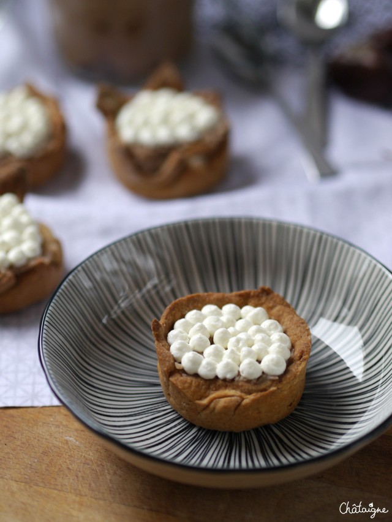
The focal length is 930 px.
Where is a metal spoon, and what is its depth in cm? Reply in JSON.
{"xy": [260, 79], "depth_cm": 61.0}
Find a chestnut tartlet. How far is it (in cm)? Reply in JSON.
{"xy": [235, 389], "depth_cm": 38.1}
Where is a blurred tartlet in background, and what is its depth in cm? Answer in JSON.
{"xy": [165, 136], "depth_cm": 52.1}
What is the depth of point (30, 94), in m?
0.567
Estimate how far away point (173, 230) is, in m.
0.450
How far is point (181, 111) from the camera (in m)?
0.535
